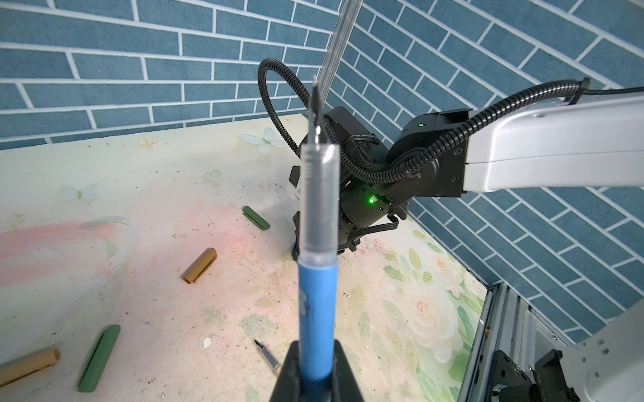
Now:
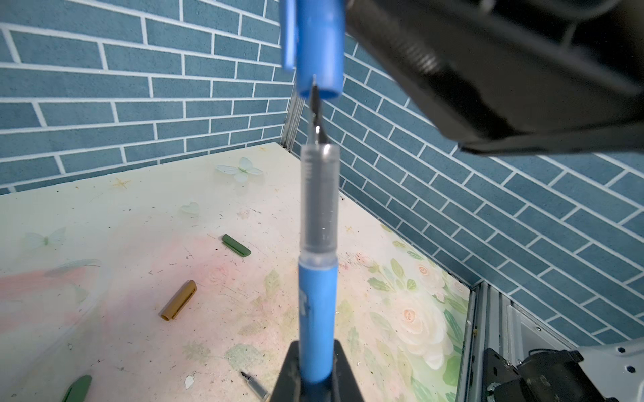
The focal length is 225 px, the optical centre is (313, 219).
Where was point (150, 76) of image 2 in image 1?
[180, 32]
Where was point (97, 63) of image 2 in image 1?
[129, 13]
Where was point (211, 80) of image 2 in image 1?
[242, 41]
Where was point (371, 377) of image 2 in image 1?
[377, 361]
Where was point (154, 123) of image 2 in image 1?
[182, 83]
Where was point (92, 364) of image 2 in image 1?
[121, 315]
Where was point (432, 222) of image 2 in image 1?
[458, 216]
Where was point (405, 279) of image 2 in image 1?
[421, 270]
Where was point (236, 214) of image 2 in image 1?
[258, 186]
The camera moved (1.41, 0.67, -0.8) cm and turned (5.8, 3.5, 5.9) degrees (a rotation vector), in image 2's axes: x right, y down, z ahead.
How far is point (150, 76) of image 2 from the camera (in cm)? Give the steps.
Match in image 1: (180, 32)
Lens distortion: small, but non-square pixels can throw off triangulation
Depth ≈ 40.9 cm
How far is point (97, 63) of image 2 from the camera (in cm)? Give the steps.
Match in image 1: (129, 13)
Lens distortion: small, but non-square pixels can throw off triangulation
Depth ≈ 34.9 cm
